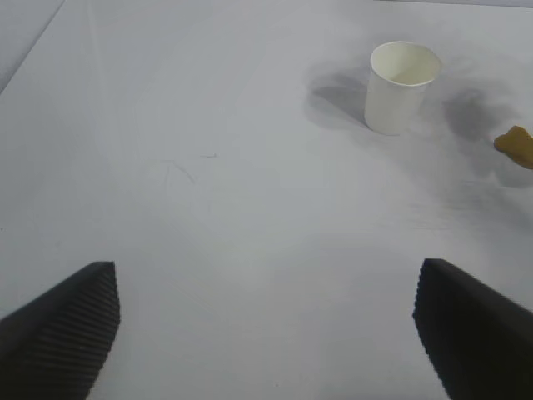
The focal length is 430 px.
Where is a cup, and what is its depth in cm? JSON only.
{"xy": [405, 67], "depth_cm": 49.8}
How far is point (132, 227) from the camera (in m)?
0.424
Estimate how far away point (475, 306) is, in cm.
9.4
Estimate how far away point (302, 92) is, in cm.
54.8
